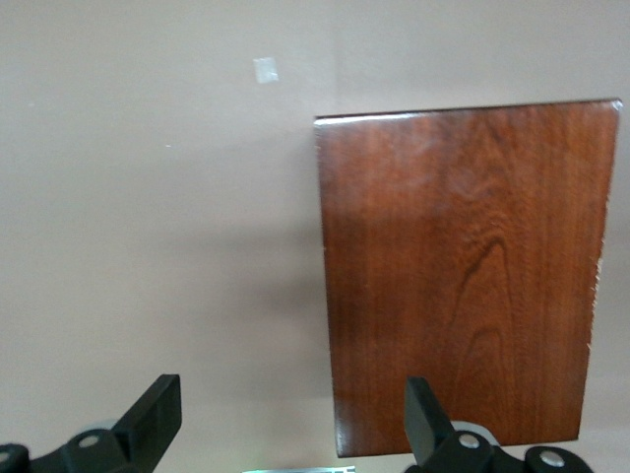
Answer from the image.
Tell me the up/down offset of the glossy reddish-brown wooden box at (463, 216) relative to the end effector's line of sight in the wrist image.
0.068 metres up.
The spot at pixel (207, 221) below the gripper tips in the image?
No.
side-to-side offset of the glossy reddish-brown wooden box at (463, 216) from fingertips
0.139 metres right.
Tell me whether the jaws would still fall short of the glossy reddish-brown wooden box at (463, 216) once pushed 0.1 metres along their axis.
Yes.
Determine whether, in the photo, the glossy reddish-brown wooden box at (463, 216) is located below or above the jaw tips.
Above.
